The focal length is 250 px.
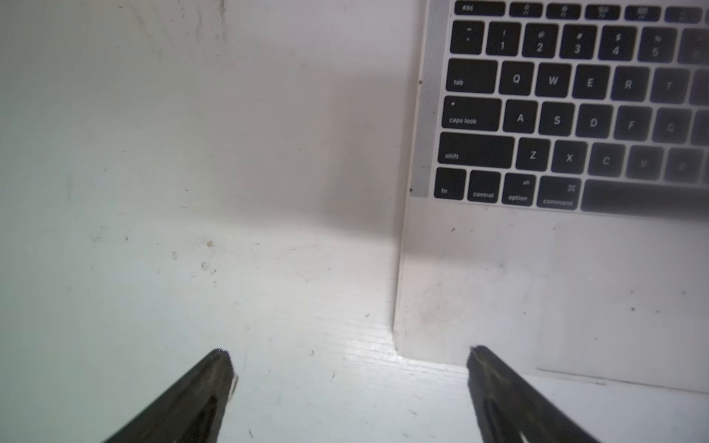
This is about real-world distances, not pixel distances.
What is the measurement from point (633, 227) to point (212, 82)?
258 millimetres

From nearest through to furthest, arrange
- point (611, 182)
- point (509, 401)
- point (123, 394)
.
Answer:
point (509, 401)
point (611, 182)
point (123, 394)

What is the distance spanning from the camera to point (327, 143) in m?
0.15

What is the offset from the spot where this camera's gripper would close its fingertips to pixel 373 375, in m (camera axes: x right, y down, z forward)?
(0.015, 0.048, 0.070)

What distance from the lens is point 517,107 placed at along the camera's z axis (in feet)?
0.45

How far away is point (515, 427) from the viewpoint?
70mm

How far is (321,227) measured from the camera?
16.0 centimetres

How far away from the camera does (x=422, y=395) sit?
0.16m

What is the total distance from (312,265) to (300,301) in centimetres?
2.5

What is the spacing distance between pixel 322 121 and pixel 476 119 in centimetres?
8.9

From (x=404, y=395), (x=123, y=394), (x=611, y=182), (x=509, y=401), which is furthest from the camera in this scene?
(x=123, y=394)

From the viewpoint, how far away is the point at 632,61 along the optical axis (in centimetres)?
12.9

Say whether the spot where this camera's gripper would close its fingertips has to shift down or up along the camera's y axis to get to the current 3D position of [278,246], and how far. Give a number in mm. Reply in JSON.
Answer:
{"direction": "up", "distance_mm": 33}

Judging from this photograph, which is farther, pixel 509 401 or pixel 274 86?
pixel 274 86

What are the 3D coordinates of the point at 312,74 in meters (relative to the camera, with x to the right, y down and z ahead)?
(-0.023, -0.082, 0.152)

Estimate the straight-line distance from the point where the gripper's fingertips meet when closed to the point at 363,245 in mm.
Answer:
72

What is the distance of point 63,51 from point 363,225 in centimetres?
22.8

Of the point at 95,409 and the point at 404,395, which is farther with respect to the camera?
the point at 95,409

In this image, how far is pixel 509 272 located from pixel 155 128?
238 mm

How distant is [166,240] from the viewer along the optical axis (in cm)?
17.1

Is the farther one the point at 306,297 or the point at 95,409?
the point at 95,409

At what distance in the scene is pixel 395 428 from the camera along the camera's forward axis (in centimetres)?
16.8

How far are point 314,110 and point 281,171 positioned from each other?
4.1 cm

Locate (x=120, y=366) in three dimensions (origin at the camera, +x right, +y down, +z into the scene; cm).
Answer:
(-17.0, 10.3, 18.4)

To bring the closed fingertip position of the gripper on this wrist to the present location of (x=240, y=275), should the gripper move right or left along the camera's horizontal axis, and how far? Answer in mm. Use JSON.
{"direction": "left", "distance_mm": 75}

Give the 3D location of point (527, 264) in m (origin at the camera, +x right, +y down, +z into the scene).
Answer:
(0.102, 0.025, 0.143)

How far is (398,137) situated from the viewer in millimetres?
150
